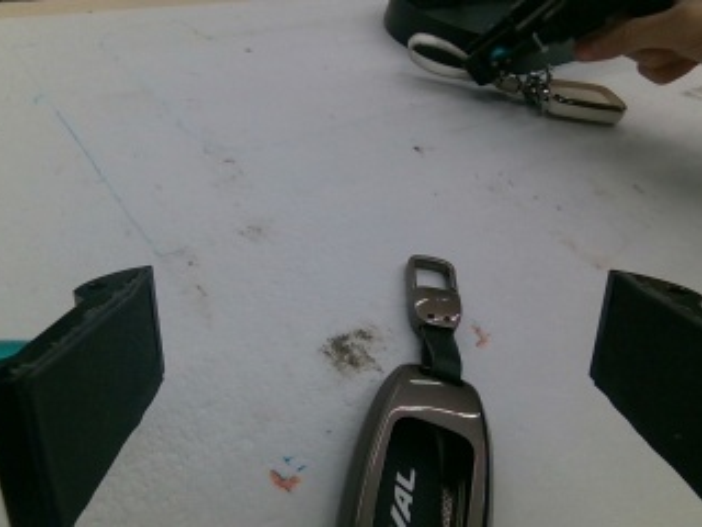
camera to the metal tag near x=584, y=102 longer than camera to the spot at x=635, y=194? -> Yes
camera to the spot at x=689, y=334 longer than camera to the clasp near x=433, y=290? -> No
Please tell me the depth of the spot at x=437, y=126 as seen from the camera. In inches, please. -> That's 12.7 inches.
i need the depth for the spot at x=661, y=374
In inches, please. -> The camera is 3.2 inches from the spot at x=661, y=374.
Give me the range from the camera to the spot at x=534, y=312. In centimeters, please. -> I'd estimate 21.7 centimeters.
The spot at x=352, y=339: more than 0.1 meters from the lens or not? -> Yes
